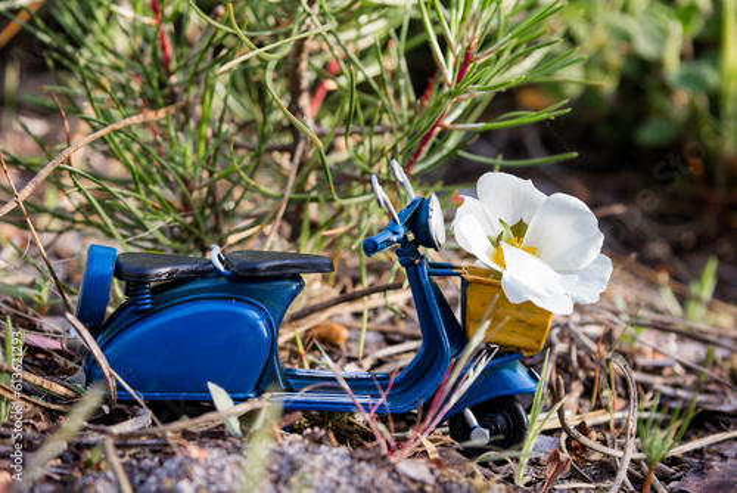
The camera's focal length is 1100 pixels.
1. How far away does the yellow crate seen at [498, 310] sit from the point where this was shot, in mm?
286 mm
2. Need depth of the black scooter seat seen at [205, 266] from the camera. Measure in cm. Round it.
28 cm
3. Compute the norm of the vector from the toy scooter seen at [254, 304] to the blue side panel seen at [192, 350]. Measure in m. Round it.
0.02 m
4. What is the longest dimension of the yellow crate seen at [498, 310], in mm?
27 mm
